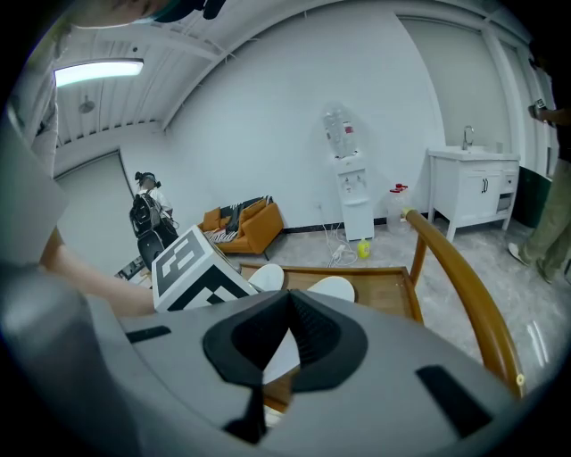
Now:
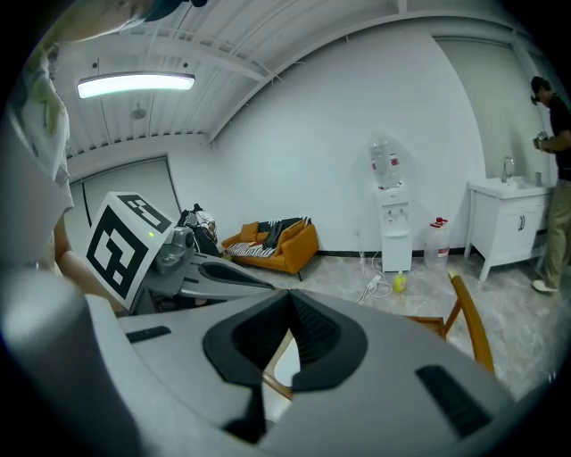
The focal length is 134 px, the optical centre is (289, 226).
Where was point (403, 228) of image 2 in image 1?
[362, 195]
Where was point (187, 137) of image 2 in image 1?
[139, 126]
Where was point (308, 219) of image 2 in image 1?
[269, 197]
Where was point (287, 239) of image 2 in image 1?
[247, 219]
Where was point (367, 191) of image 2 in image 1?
[324, 163]
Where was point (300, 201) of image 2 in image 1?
[259, 180]
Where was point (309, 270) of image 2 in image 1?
[275, 248]
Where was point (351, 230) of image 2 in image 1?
[312, 204]
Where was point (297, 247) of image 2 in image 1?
[259, 226]
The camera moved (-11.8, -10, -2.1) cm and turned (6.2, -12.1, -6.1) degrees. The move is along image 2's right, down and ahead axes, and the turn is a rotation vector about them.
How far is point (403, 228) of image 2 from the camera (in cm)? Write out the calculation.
Match in image 1: (362, 195)
Lens distortion: too large to triangulate
Depth by eye: about 100.4 cm
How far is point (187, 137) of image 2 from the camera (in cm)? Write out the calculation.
Match in image 1: (139, 126)
Lens distortion: too large to triangulate
Depth by eye: about 216.2 cm
